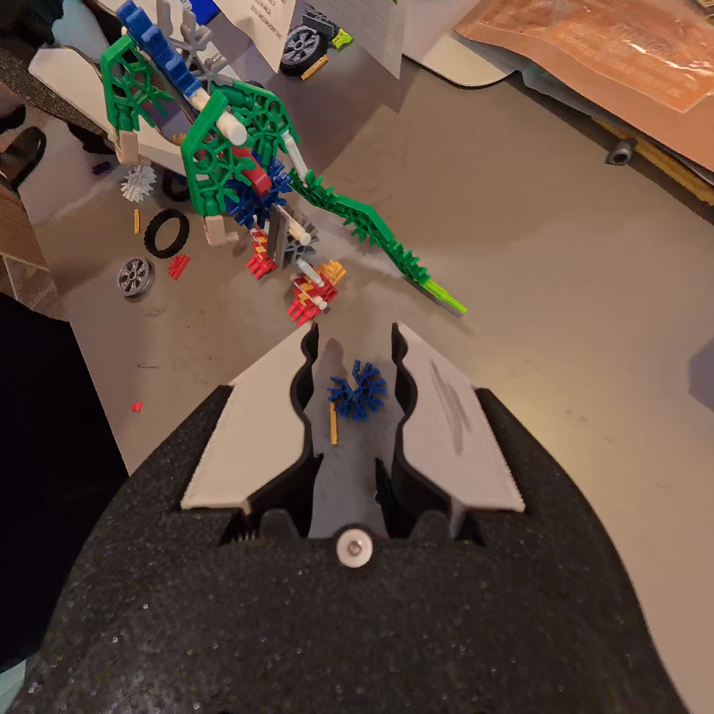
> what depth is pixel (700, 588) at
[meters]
0.131 m
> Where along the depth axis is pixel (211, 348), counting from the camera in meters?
0.234 m
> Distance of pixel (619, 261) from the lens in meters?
0.162 m
